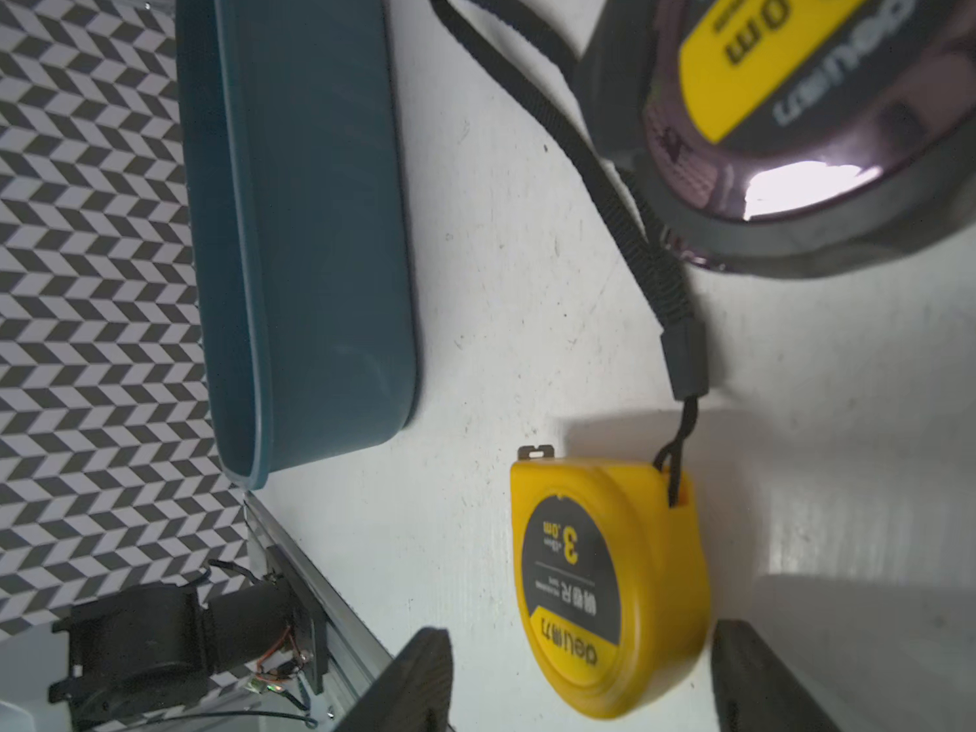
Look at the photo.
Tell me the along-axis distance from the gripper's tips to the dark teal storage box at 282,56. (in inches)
Approximately 4.9 in
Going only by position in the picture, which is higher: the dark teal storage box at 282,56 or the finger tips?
The dark teal storage box at 282,56
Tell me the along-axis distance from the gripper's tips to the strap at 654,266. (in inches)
Approximately 1.4 in
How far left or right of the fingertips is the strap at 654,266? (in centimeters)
2.3 cm right
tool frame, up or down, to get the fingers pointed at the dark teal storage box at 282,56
Up
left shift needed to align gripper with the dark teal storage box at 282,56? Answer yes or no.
Yes
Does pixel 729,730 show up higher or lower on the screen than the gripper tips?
Lower
